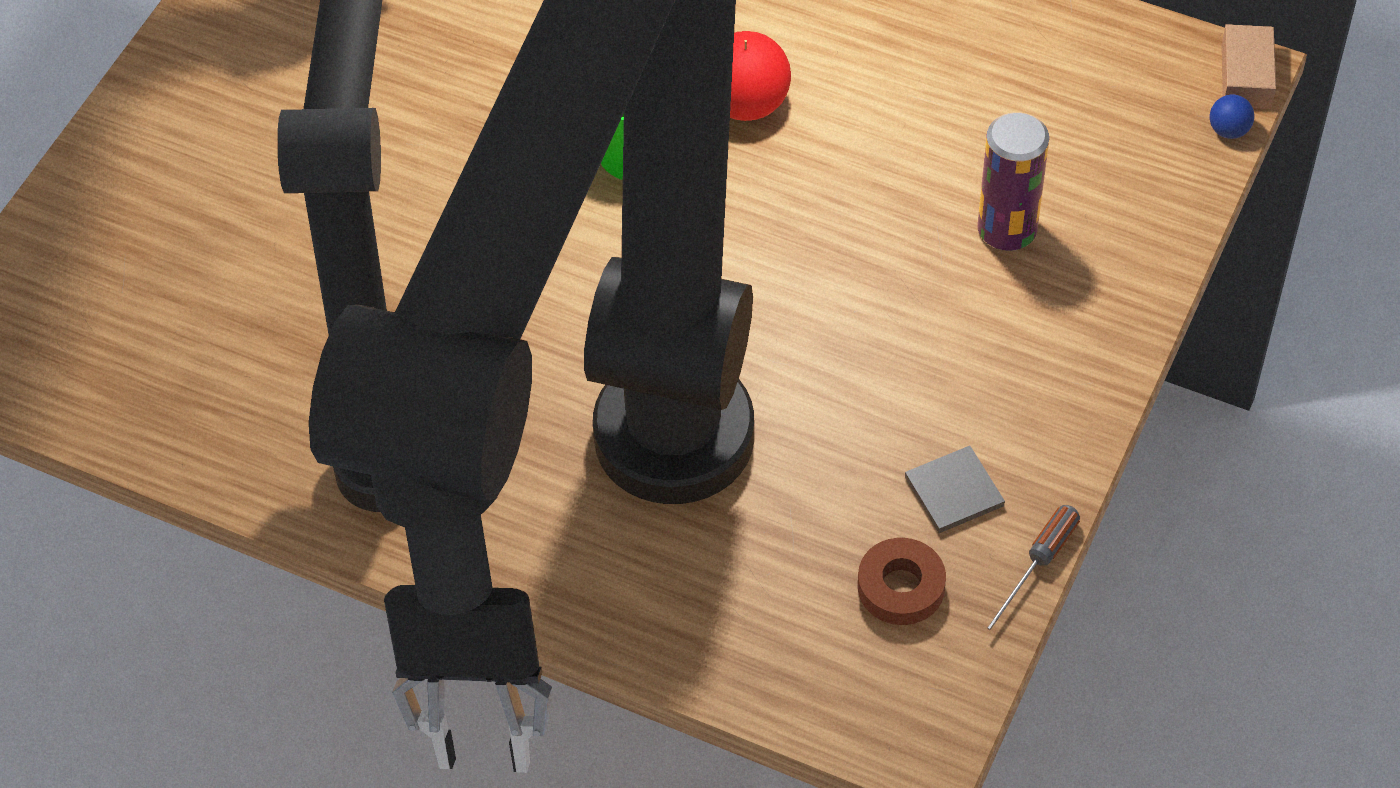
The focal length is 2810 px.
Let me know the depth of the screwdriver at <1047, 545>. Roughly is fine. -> About 8 feet.
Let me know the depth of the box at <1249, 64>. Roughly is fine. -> About 8 feet.
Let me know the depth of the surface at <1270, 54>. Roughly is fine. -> About 8 feet.
